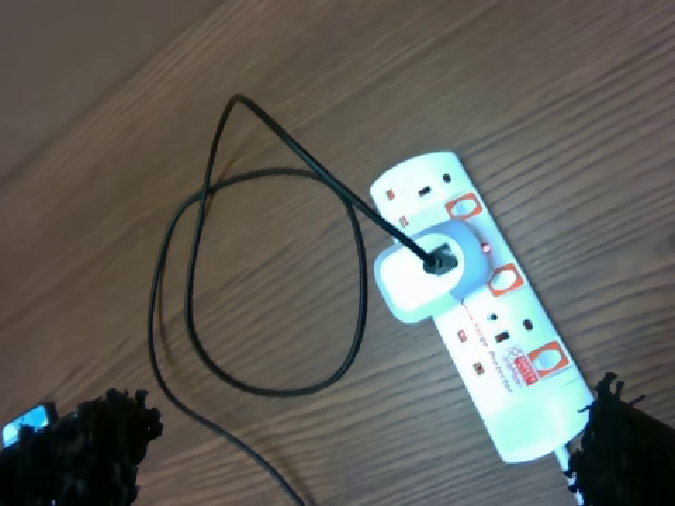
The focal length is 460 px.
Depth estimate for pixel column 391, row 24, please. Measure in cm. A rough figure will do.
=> Roughly 36 cm from the viewpoint.
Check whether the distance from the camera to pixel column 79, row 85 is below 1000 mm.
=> Yes
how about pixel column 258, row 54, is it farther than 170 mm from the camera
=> Yes
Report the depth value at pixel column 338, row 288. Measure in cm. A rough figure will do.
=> That's 36 cm.
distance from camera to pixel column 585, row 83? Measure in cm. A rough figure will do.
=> Pixel column 585, row 83 sits about 30 cm away.
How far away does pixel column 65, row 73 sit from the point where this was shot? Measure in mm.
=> Somewhere near 468 mm.
